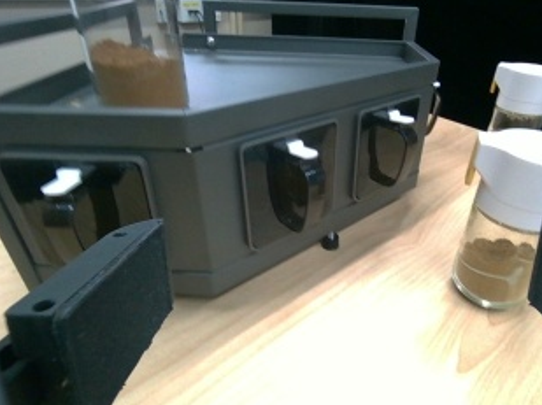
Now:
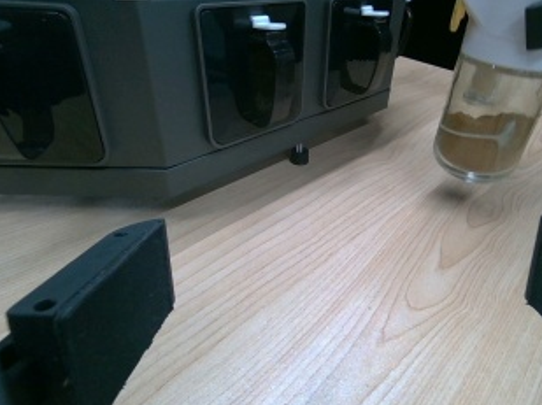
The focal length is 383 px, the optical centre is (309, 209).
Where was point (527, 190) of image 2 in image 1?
out of view
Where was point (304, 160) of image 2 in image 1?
[334, 245]
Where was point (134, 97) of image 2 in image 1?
[187, 219]
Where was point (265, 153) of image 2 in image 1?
[299, 244]
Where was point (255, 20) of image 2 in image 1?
[290, 146]
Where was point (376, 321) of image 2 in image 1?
out of view
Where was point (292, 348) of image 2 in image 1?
out of view
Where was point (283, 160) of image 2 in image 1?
[315, 245]
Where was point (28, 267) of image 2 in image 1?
hidden
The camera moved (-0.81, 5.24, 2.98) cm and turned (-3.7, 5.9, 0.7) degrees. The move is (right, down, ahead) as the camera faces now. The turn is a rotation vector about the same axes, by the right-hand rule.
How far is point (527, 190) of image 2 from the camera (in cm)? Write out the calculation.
In image 1: out of view, so can't triangulate
Estimated depth ≈ 32.0 cm
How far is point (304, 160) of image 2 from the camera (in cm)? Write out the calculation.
In image 1: (334, 245)
Lens distortion: small
Without the rotation = (334, 245) rotated by (3.7, -5.9, -0.7) degrees = (295, 220)
Shift in y = 220 − 160 = 60 px
Pixels from centre = 220 − 209 = 11 px
Depth = (focal length × move down − pixels from centre × move ahead) ÷ shift = (383 × 5.24 − 11 × 2.98) ÷ 60 = (2006.92 − 32.78) ÷ 60 = 1974.14 ÷ 60 = 32.9 cm
